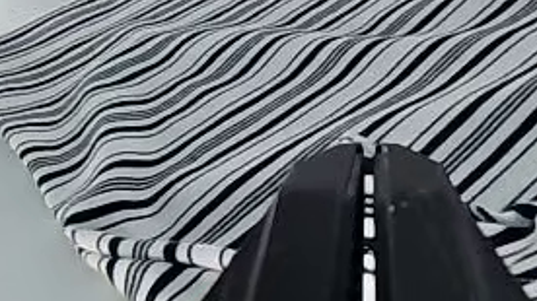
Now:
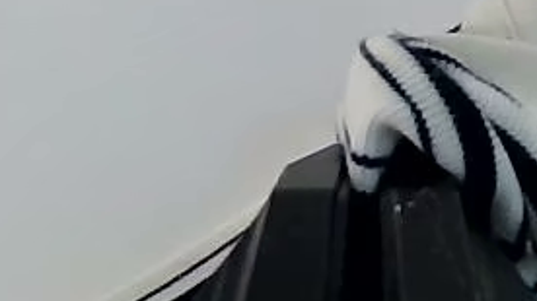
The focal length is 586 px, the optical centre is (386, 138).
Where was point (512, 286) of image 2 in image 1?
on the gripper
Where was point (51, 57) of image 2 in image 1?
out of view
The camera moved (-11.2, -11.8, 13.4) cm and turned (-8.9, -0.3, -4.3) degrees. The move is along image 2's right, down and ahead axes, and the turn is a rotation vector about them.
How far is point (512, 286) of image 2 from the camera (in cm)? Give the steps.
In image 1: it moves with the camera, so can't triangulate
Depth by eye ≈ 6.3 cm
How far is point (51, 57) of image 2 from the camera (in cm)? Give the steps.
In image 1: out of view, so can't triangulate
Depth by eye ≈ 19.0 cm
